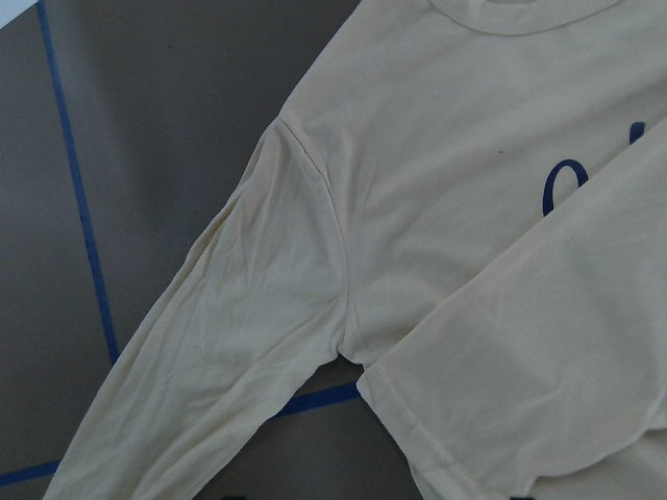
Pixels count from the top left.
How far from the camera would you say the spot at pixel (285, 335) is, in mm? Maybe 320 mm.
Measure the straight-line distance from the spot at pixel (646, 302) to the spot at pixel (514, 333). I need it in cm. I get 6 cm.
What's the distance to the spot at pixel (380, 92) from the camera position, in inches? I'd estimate 12 in.
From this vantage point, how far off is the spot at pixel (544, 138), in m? The depth is 0.27 m.
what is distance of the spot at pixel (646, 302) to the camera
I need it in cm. Around 24 cm.
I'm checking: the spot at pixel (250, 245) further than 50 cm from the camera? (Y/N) N
